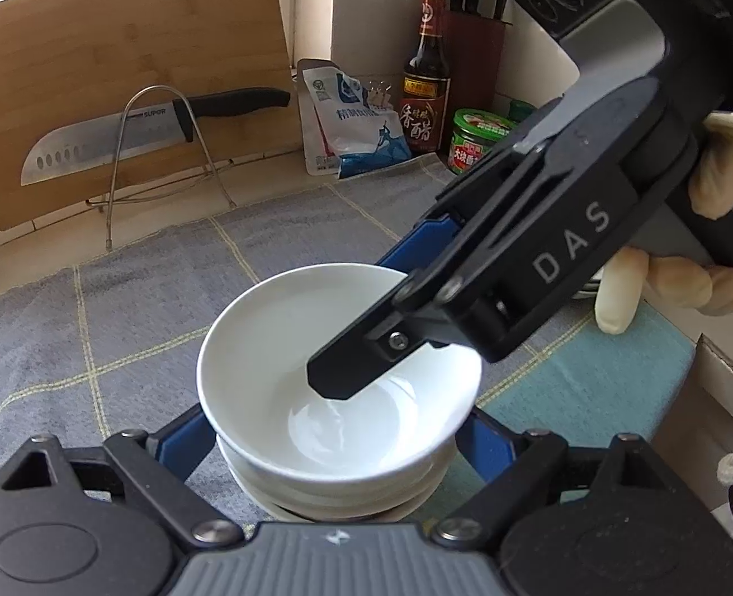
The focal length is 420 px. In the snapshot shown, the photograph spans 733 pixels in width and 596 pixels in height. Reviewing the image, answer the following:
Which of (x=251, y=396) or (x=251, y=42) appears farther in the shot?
(x=251, y=42)

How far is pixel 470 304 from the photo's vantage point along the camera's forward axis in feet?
0.28

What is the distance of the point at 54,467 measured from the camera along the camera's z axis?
2.60 inches

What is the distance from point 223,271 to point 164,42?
260 millimetres

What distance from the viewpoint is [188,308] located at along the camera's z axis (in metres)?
0.31

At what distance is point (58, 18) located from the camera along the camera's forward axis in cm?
26.1

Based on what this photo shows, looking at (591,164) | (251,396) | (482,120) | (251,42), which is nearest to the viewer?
(591,164)

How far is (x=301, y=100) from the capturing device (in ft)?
1.63

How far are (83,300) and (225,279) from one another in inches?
5.22

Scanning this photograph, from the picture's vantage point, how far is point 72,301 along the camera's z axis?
0.30 m

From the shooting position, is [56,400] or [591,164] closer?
[591,164]

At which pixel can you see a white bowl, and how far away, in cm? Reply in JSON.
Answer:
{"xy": [287, 359], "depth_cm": 18.0}

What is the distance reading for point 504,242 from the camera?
3.25 inches

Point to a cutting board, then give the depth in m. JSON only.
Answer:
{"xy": [128, 41], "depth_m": 0.317}

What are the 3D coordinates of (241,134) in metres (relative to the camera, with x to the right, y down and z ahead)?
(-0.134, -0.180, 0.419)

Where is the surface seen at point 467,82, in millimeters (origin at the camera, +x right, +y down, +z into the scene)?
(156, -321, 554)

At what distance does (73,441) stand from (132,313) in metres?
0.12

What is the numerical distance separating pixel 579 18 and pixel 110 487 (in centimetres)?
21.1

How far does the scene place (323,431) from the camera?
15.8cm
